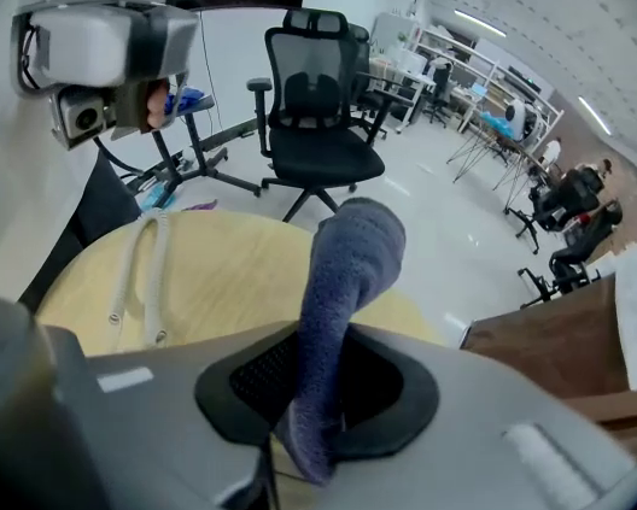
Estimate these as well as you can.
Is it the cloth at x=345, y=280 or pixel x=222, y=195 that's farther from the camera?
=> pixel x=222, y=195
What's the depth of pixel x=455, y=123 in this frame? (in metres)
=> 2.781
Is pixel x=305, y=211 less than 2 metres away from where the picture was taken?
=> Yes.
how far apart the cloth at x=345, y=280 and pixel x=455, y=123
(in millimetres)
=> 4980
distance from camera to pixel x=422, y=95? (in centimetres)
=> 175.5
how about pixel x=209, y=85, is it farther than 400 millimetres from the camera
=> Yes.
